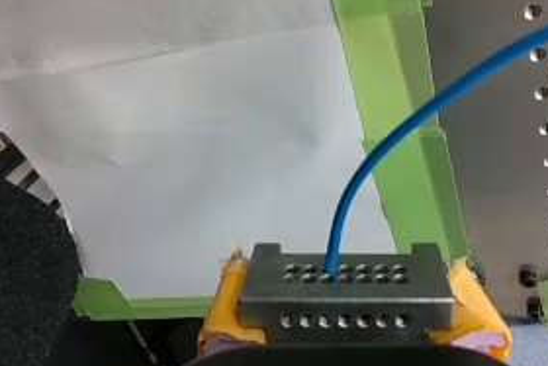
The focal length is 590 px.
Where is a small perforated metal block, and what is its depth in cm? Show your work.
Position in the image: (386, 300)
Edges: (241, 293), (451, 293)
Size in pixels = 451 - 241 = 210 px
True size ≈ 4.0 cm
Distance from the camera = focal length × true size / size in pixels = 590 × 4.0 / 210 = 11.2 cm
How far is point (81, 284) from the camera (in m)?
0.486
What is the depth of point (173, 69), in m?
0.319
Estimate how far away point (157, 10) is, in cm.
29.8
